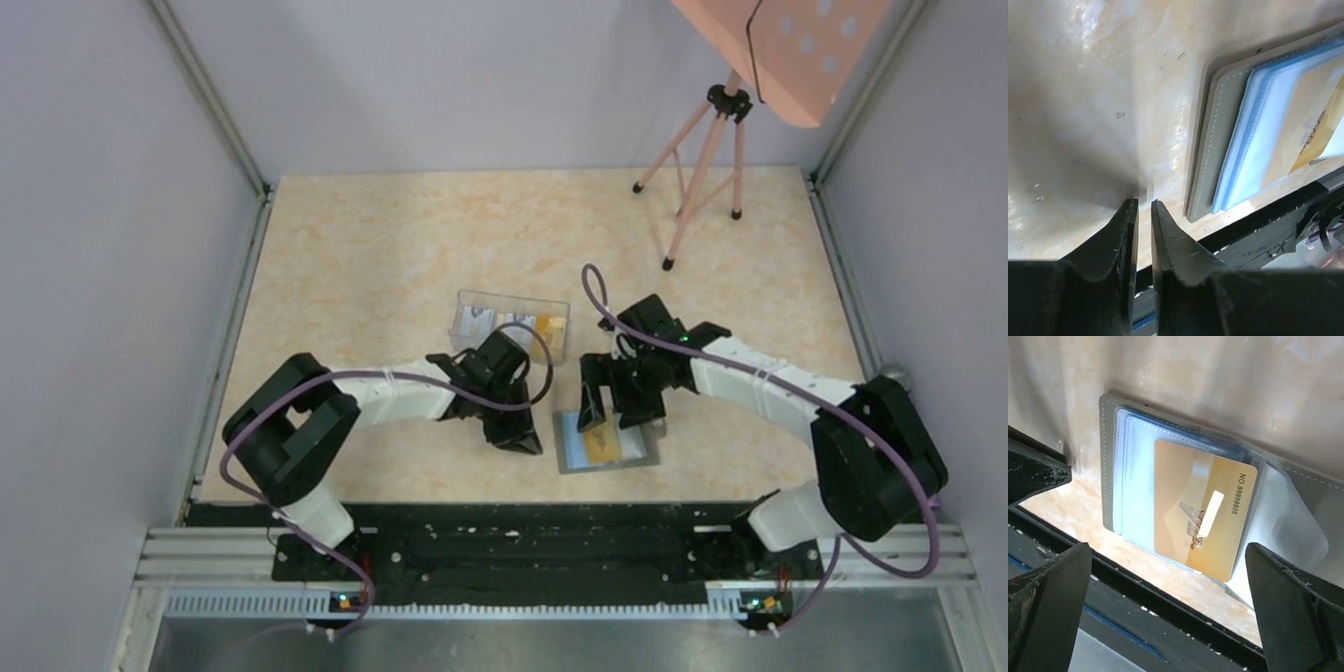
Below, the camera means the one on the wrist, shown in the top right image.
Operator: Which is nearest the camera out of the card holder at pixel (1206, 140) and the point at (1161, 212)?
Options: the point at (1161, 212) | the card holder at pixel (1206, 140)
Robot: the point at (1161, 212)
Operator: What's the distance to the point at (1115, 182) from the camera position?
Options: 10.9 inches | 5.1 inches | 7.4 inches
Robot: 5.1 inches
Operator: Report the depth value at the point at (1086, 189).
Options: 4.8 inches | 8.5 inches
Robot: 4.8 inches
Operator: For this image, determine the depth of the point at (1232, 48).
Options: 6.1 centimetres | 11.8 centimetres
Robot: 11.8 centimetres
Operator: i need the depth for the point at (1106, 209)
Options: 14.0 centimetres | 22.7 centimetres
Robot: 14.0 centimetres
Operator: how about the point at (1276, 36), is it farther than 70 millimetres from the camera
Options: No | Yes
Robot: Yes
